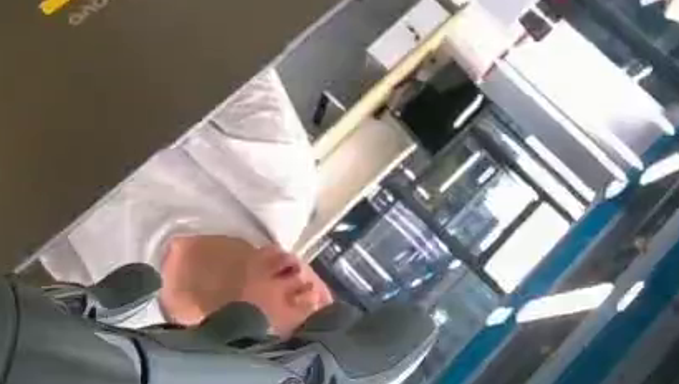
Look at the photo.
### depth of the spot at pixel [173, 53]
approx. 424 millimetres

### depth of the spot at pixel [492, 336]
approx. 5417 millimetres

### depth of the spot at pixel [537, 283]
approx. 5554 millimetres

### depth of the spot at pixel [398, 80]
approx. 3200 millimetres

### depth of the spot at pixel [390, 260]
approx. 5545 millimetres

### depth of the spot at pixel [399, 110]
approx. 3275 millimetres

